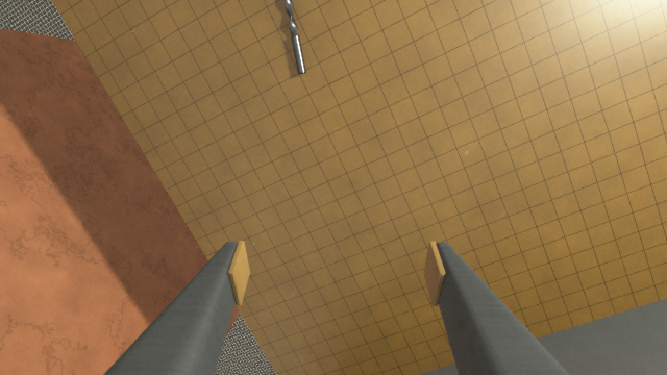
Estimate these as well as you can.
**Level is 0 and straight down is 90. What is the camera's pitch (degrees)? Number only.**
73

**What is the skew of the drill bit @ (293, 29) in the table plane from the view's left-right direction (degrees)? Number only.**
80

